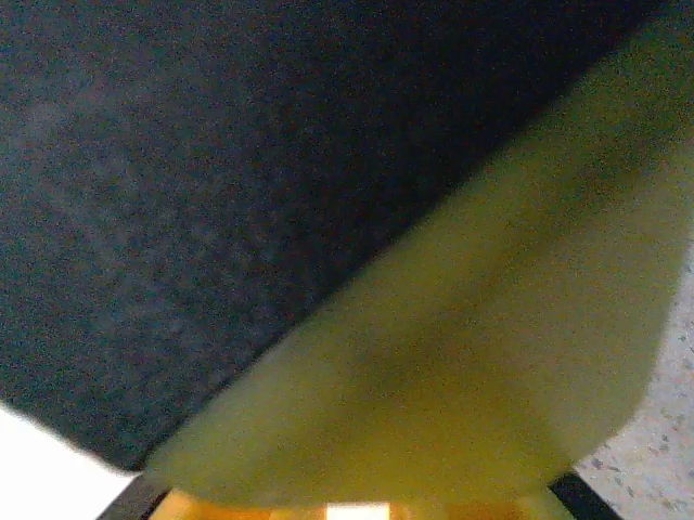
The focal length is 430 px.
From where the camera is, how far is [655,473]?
0.14 m

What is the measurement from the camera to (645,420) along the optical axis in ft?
0.47

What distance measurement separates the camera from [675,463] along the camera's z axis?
0.447ft

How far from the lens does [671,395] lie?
0.14 m

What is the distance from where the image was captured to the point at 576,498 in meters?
0.06

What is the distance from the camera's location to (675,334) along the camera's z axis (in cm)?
15.3

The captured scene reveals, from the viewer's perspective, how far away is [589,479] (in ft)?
0.46

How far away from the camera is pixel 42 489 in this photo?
19.3 cm
